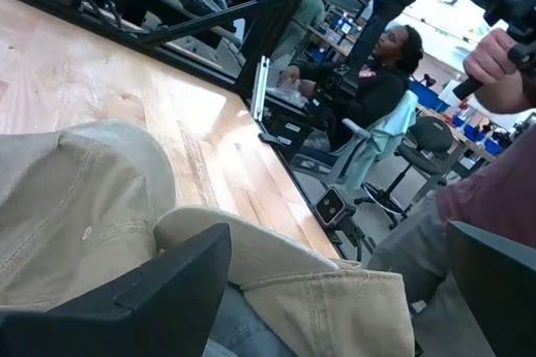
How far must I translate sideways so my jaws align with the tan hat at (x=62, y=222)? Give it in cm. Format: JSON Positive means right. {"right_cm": -16.6}
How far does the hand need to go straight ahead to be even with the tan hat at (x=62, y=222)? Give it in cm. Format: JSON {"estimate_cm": 9.3}
